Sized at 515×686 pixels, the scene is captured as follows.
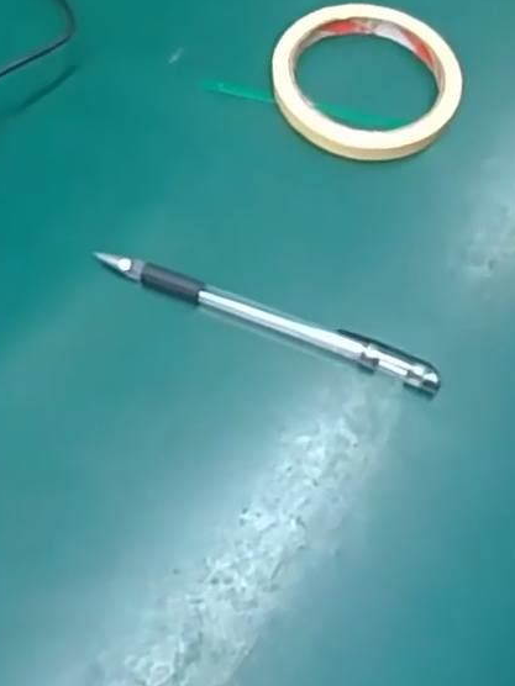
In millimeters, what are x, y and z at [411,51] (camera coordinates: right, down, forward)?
(82, -155, 445)

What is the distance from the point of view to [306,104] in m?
0.418

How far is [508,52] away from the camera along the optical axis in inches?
18.37

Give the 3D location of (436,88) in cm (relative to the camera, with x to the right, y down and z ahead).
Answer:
(9.3, -13.3, 43.6)

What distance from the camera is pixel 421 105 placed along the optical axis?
0.431 m

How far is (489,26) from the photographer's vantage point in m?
0.476

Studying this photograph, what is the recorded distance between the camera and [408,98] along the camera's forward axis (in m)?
0.435

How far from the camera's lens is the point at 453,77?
42.8cm

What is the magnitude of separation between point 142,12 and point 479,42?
19.0cm

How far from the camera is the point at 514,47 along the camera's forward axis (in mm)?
466

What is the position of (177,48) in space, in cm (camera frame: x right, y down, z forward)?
(-4.3, -15.8, 45.2)

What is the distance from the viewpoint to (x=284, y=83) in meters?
0.425

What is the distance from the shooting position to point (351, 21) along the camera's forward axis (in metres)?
0.445
